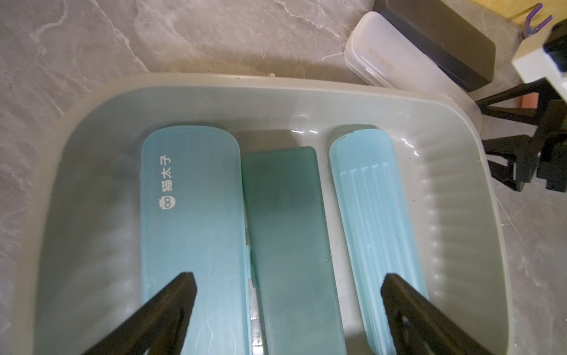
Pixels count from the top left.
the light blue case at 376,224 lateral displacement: 9 cm right
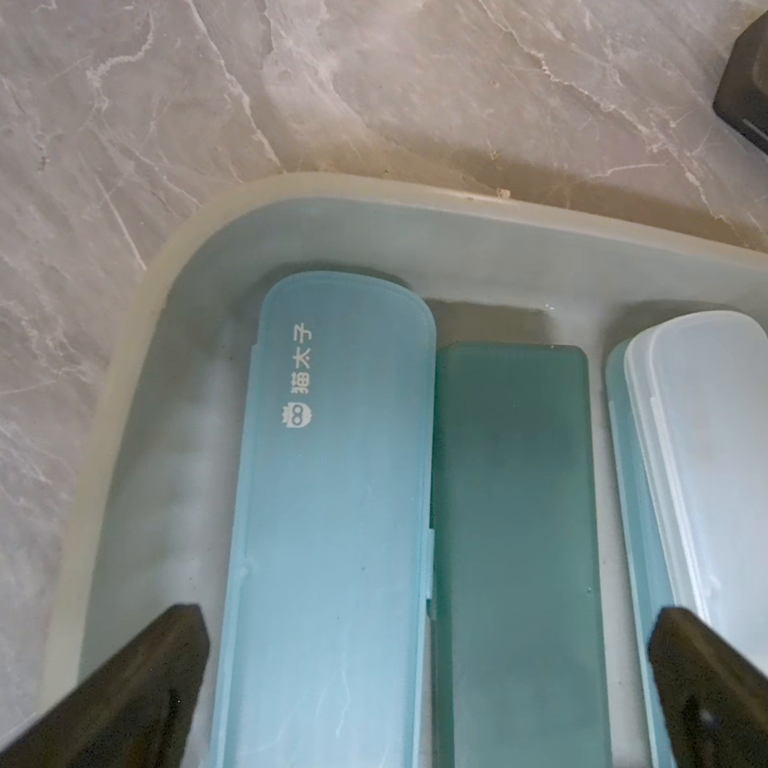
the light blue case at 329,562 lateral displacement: 3 cm left
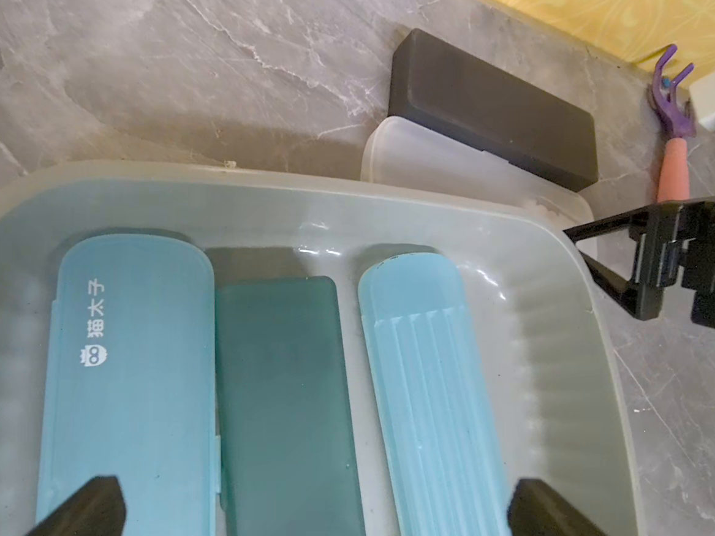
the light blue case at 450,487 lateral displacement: 9 cm right
